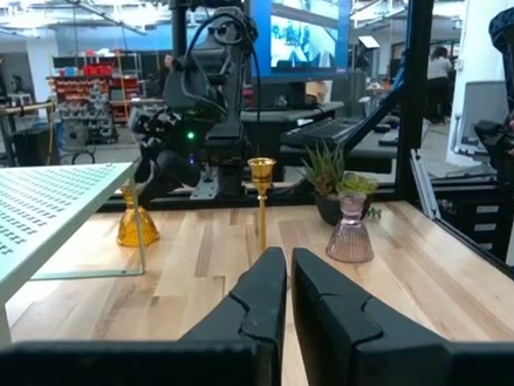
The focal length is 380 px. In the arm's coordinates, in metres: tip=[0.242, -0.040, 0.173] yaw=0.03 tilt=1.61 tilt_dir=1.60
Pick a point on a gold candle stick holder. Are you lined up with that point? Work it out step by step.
Gold candle stick holder: at (262, 164)
Where the gripper would land, going straight down: below the image
Error right in the image ≈ -0.003 m
Error up in the image ≈ 0.297 m
Image right, in the arm's axes = (cos(yaw), sin(yaw)) = (cos(0.03), sin(0.03)) = (1.000, 0.030)
Image up, in the arm's axes = (-sin(yaw), cos(yaw)) = (-0.030, 1.000)
Move = error right × image right + error up × image up = -0.003 × (1.000, 0.030) + 0.297 × (-0.030, 1.000) = (-0.012, 0.297) m
Target = tip + move = (0.242, -0.040) + (-0.012, 0.297) = (0.230, 0.257) m
Length of the move = √((-0.012)² + 0.297²) = 0.297 m
Lined up (within 0.02 m)? 0.297 ≥ 0.02, so no
